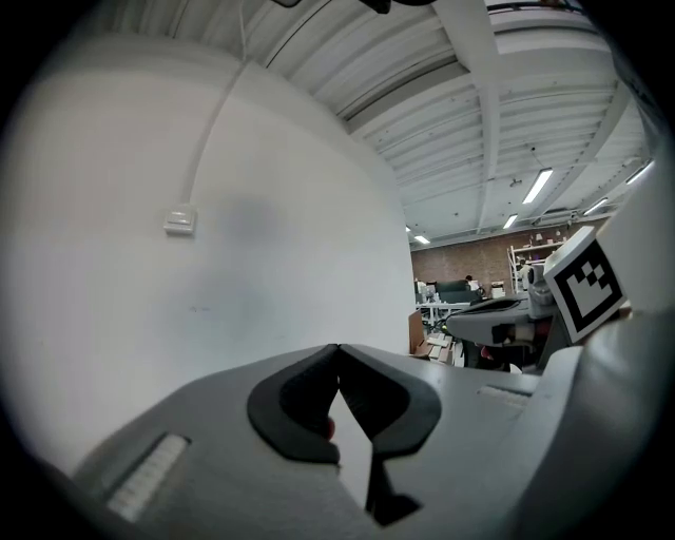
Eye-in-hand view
### Where along the depth axis is the spot at (308, 206), counting from the camera (cm)?
74.6

### Tell me the distance between the camera and the spot at (427, 249). (in cm)
517.5

### Camera distance of the spot at (349, 152) (cm)?
112.5

### Can you tell how far the spot at (438, 305) is from the camera (cm)?
300.3

